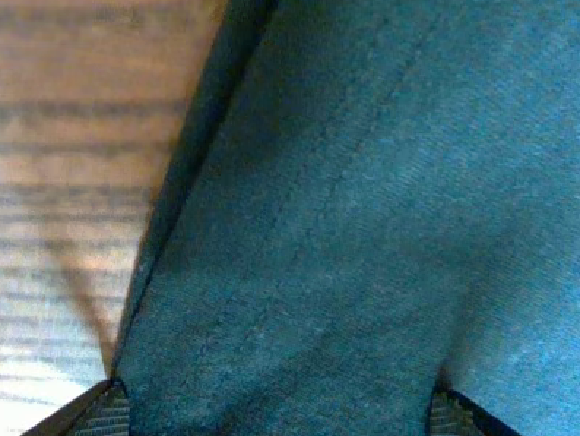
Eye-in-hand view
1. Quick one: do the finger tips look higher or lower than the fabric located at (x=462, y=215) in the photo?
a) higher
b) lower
b
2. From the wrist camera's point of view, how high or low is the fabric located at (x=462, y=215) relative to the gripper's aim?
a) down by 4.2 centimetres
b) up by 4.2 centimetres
b
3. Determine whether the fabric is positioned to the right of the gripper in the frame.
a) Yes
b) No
a
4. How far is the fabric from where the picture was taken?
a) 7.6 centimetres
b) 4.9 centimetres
a
